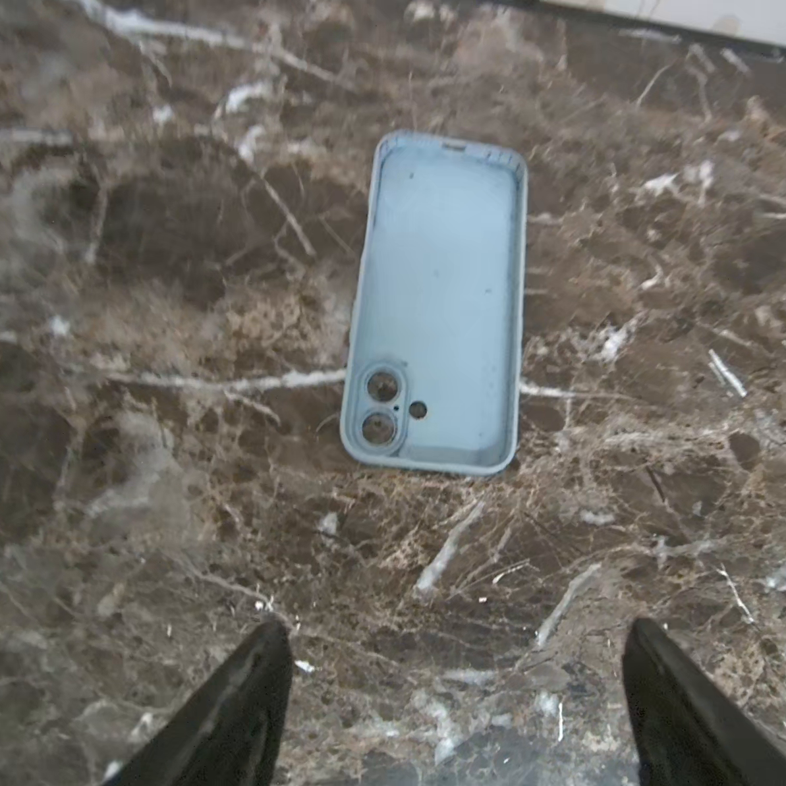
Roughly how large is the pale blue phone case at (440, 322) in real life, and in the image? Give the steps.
Real size ≈ 15.3 cm
Edge pixels: (424, 469), (462, 141)
Apparent size = √((462 - 424)² + (469 - 141)²) = 330 px
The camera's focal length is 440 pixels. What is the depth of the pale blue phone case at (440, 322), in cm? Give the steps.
Depth = focal length · real size / apparent size = 440 · 15.3 / 330 = 20.4 cm
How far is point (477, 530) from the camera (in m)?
0.190
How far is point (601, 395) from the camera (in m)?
0.209
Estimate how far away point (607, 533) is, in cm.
19.5
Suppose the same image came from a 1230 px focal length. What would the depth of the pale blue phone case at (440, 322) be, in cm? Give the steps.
Depth = focal length · real size / apparent size = 1230 · 15.3 / 330 = 57.0 cm
